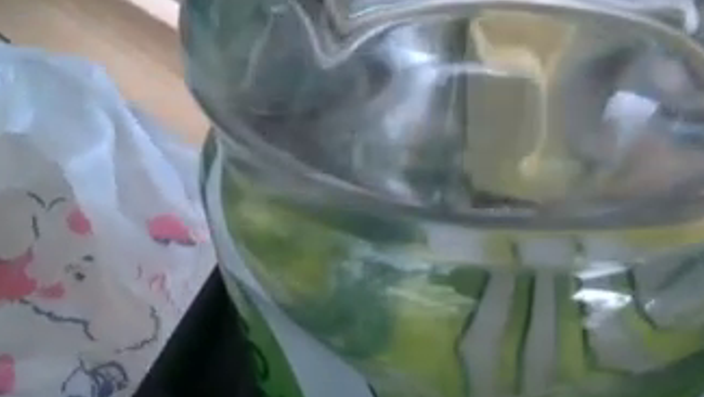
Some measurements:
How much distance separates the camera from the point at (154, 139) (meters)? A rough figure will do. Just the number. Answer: 0.42
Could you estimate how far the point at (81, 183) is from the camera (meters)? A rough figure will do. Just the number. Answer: 0.40
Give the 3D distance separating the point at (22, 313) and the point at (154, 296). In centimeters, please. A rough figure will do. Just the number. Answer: 7
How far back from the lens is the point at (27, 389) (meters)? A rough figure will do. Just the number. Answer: 0.38
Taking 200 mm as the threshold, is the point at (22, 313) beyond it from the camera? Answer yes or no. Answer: yes
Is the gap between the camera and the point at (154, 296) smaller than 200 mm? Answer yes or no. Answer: no
